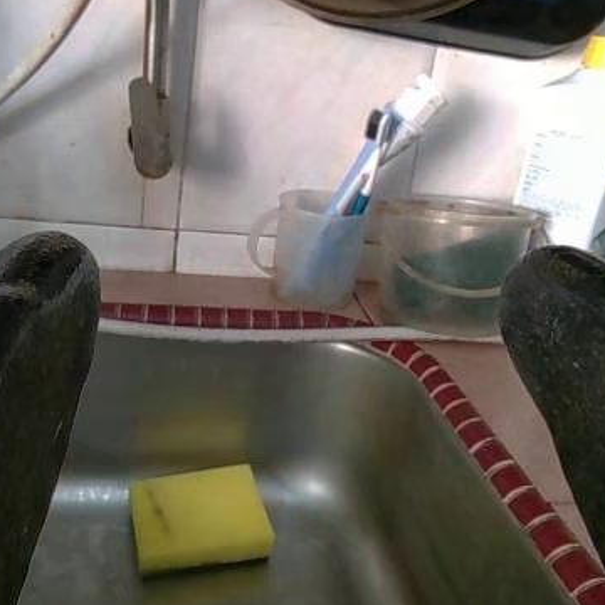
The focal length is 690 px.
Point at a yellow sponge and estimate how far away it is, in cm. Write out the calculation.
Location: (195, 518)
Edge pixels: (134, 528), (264, 509)
Apparent span = sqrt((264 - 134)^2 + (528 - 509)^2) = 131 px
Real span: about 9.2 cm
Distance = focal length * real span / apparent span = 690 * 9.2 / 131 = 48.5 cm
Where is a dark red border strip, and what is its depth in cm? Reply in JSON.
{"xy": [580, 575], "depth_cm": 29.6}
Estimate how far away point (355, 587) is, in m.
0.457
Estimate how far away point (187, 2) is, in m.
0.494
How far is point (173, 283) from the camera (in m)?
0.535
